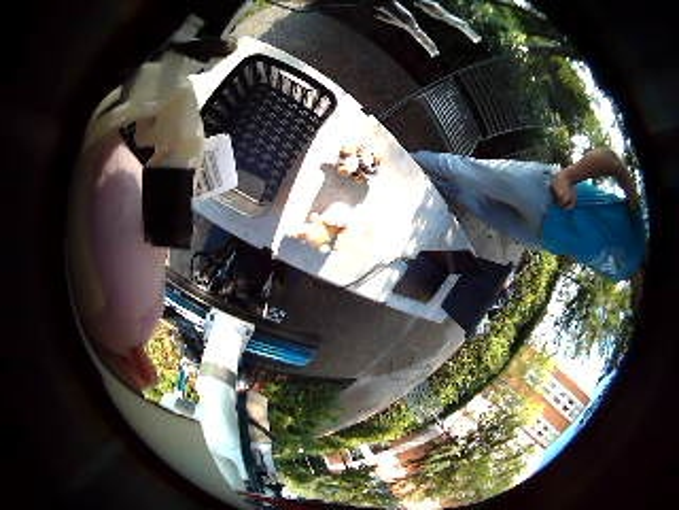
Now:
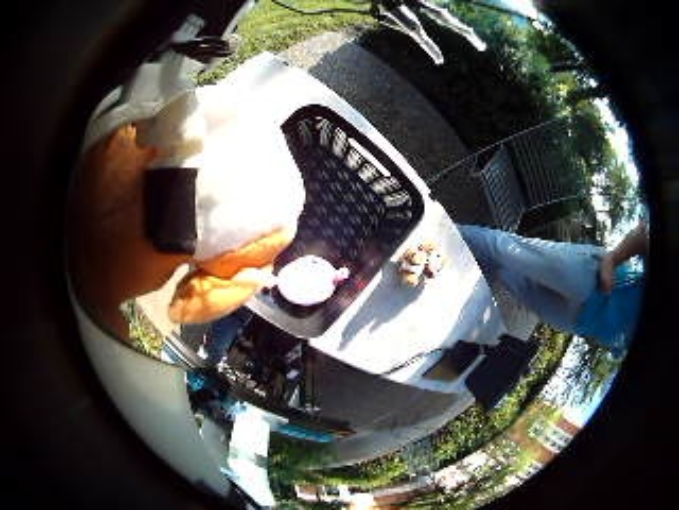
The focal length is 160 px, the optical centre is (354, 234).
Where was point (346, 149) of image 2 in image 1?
[279, 80]
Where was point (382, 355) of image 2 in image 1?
[342, 264]
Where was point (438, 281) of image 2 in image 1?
[382, 184]
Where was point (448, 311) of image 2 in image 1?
[401, 216]
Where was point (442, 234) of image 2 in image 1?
[377, 141]
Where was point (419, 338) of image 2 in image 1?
[377, 247]
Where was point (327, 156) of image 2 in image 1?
[269, 90]
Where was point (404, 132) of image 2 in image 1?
[353, 76]
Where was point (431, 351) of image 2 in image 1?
[394, 261]
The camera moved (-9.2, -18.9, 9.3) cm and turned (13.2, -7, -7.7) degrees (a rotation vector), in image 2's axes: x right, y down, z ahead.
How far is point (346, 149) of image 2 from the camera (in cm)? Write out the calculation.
Same point in image 1: (279, 80)
Lens distortion: too large to triangulate
Depth by eye ≈ 30.9 cm
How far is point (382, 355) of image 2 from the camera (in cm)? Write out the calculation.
Same point in image 1: (342, 264)
Lens distortion: too large to triangulate
Depth by eye ≈ 48.3 cm
